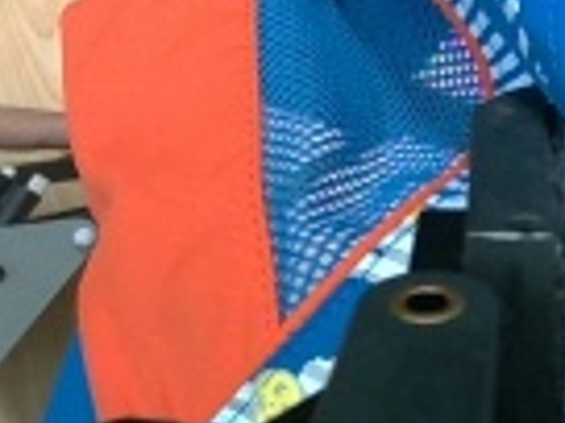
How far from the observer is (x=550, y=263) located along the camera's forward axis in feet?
0.243

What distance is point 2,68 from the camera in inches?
17.35

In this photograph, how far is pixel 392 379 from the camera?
0.063 m

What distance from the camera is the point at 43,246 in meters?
0.278

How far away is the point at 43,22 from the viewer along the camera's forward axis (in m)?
0.446

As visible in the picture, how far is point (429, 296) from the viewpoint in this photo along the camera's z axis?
7.2 centimetres

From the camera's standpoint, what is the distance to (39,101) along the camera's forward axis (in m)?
0.431

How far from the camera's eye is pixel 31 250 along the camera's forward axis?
27.6 centimetres
